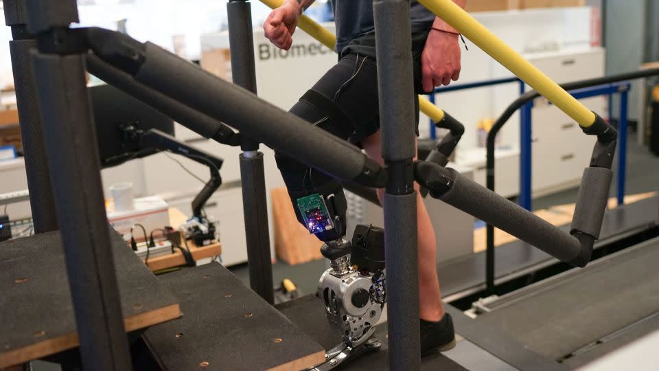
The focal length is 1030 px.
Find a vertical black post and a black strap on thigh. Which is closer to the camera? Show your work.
Vertical black post: at (489, 226), depth ≈ 372.7 cm
Black strap on thigh: at (331, 113), depth ≈ 224.7 cm
Compare the depths: 224.7 < 372.7
Closer: black strap on thigh
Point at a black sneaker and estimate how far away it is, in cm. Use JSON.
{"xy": [437, 335], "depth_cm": 250.6}
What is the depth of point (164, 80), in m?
1.760
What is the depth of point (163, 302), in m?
1.902
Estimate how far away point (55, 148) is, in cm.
170.9
